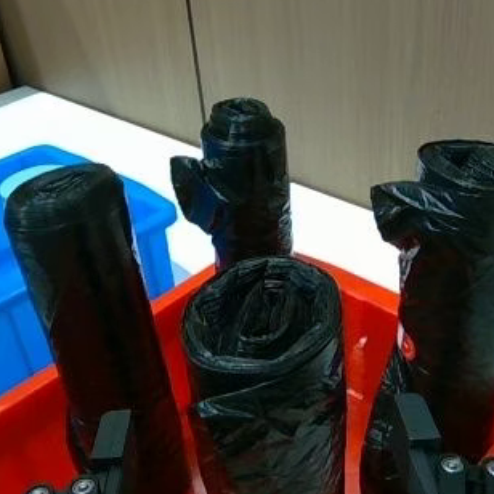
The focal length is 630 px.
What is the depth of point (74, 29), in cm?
73.3
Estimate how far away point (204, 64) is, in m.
0.597
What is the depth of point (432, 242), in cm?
21.3
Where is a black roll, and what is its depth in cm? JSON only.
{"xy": [68, 218], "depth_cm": 21.5}
